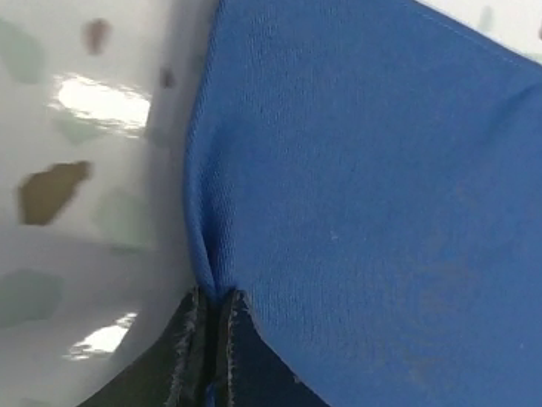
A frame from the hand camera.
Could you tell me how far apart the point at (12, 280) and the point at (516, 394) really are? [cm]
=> 19.3 cm
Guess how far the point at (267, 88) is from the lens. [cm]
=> 15.4 cm
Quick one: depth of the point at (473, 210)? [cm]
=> 19.9 cm
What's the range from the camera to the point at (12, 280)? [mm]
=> 138 mm
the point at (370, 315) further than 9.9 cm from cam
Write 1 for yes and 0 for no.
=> 1
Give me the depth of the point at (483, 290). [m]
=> 0.209 m
